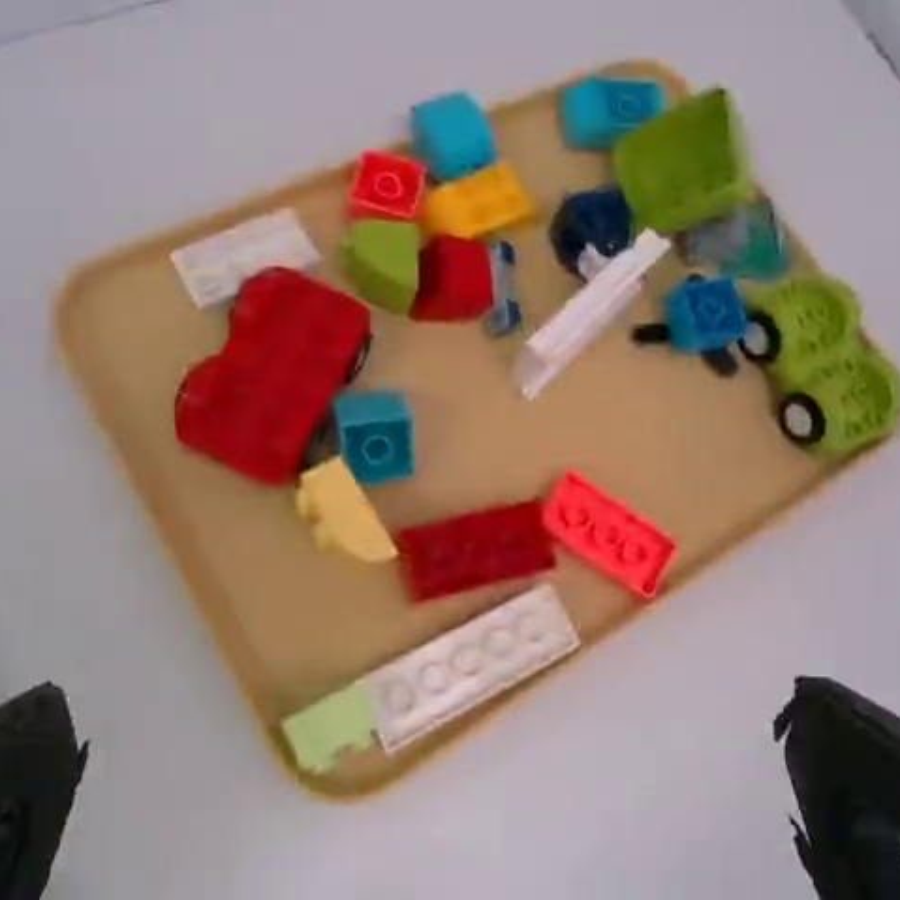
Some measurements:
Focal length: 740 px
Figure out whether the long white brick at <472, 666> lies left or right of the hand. right
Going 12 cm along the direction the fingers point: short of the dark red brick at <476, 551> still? yes
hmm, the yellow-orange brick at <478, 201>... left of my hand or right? right
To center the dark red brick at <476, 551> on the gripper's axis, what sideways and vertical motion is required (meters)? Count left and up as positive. [-0.019, -0.103]
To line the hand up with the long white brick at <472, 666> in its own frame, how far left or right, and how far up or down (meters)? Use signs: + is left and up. [-0.017, -0.146]
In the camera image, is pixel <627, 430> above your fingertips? yes
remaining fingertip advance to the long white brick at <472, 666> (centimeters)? 17.2
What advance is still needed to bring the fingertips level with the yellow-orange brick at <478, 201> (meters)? 0.320
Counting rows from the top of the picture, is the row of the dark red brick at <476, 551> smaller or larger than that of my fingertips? smaller
